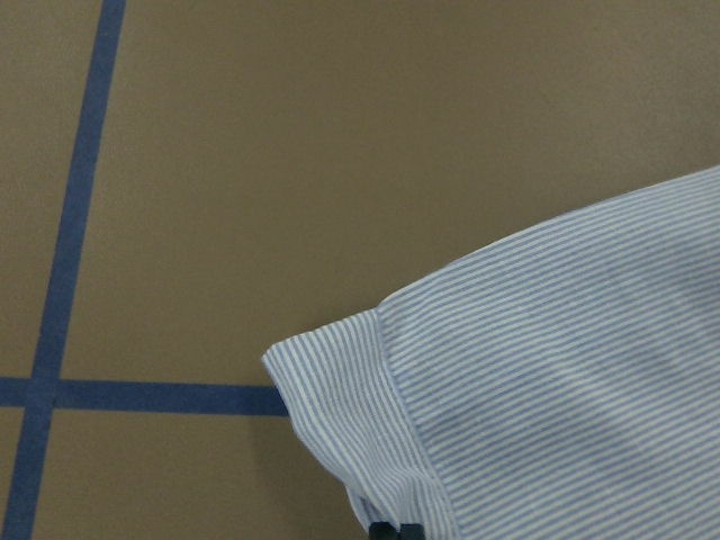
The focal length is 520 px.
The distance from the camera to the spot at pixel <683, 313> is 183 millimeters.
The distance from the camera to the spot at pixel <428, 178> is 202 millimeters.
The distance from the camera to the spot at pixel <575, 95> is 213 millimeters.
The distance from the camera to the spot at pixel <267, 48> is 217 millimeters.
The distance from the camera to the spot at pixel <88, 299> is 189 millimeters.
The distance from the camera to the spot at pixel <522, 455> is 169 millimeters.
